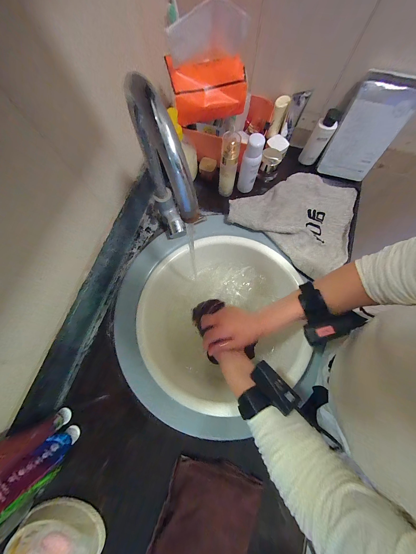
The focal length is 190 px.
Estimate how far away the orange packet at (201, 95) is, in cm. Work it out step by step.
Edge pixels: (171, 86), (247, 86)
Physical size: about 16.0 cm
Size in pixels = 247 - 171 = 76 px
Distance from the camera = focal length * physical size / size in pixels = 190 * 16.0 / 76 = 40.0 cm
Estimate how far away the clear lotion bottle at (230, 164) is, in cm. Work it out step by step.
Edge pixels: (233, 130), (226, 197)
Physical size: about 16.7 cm
Size in pixels = sqrt((233 - 226)^2 + (197 - 130)^2) = 67 px
Distance from the camera = focal length * physical size / size in pixels = 190 * 16.7 / 67 = 47.4 cm
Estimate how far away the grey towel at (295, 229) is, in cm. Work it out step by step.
Edge pixels: (227, 218), (352, 218)
Physical size: about 32.4 cm
Size in pixels = 352 - 227 = 125 px
Distance from the camera = focal length * physical size / size in pixels = 190 * 32.4 / 125 = 49.2 cm
